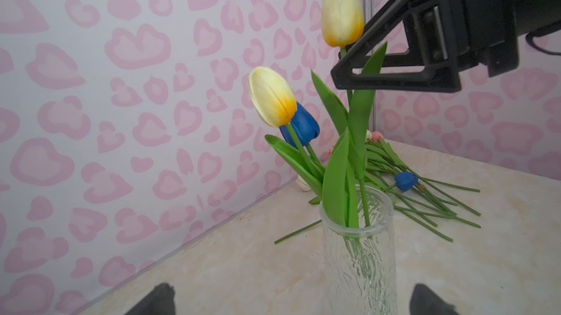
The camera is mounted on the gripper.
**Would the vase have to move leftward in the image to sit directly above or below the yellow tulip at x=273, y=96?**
Yes

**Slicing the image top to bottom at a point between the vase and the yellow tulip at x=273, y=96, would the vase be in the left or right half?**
Right

